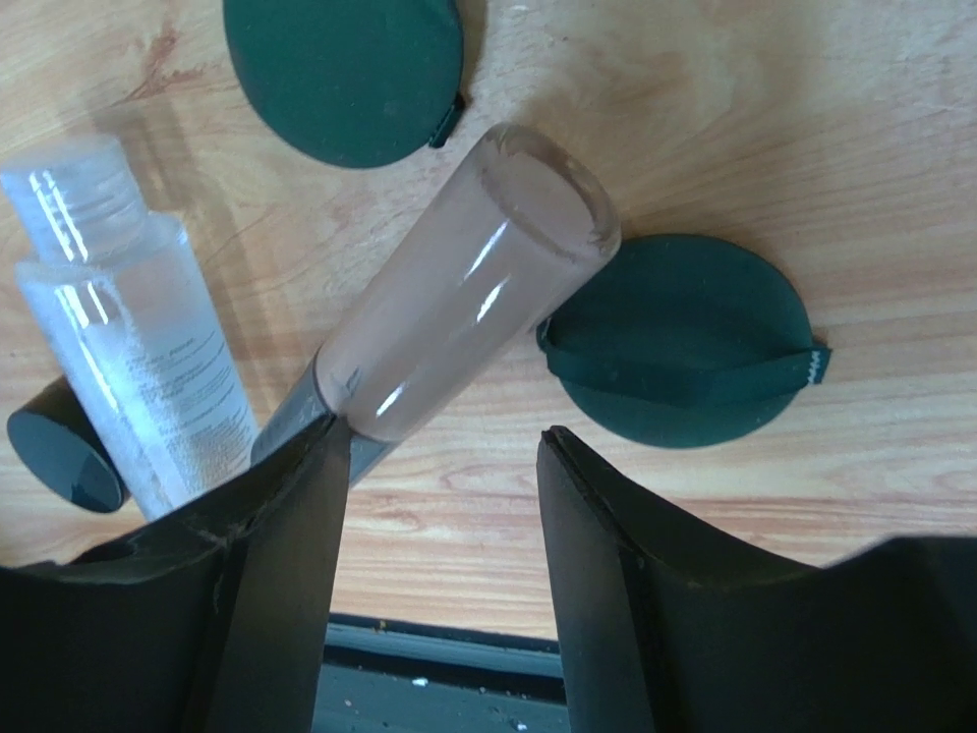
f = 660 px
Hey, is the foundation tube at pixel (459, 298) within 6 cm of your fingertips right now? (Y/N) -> Y
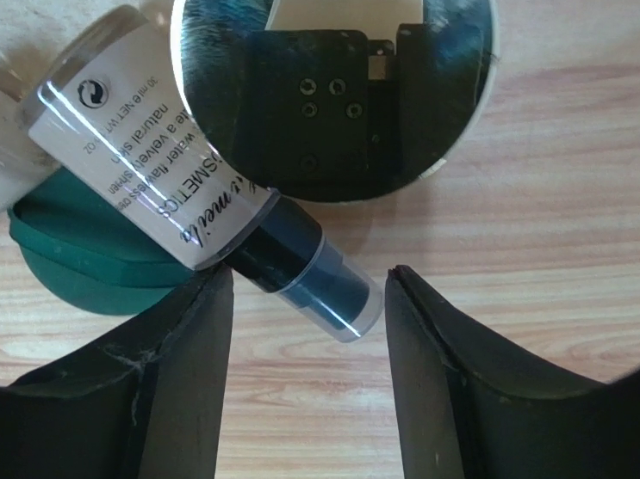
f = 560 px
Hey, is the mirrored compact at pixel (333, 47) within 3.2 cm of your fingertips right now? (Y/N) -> N
